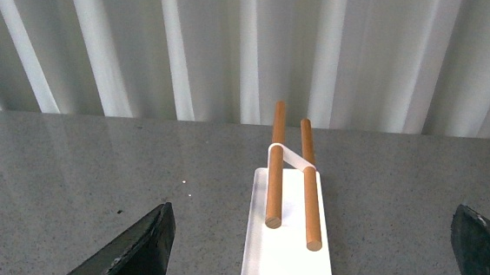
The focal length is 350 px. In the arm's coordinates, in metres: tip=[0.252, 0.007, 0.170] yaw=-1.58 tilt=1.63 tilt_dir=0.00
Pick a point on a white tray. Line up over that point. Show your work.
White tray: at (282, 274)
Spot straight below the gripper: below the image
Error right in the image ≈ 0.003 m
Error up in the image ≈ 0.212 m
Image right, in the arm's axes = (cos(yaw), sin(yaw)) = (cos(-1.58), sin(-1.58)) = (-0.009, -1.000)
Image up, in the arm's axes = (-sin(yaw), cos(yaw)) = (1.000, -0.009)
Move = error right × image right + error up × image up = 0.003 × (-0.009, -1.000) + 0.212 × (1.000, -0.009) = (0.212, -0.005) m
Target = tip + move = (0.252, 0.007) + (0.212, -0.005) = (0.464, 0.002) m
Length of the move = √(0.212² + (-0.005)²) = 0.212 m
Lined up to begin with (within 0.02 m)? 0.212 ≥ 0.02, so no
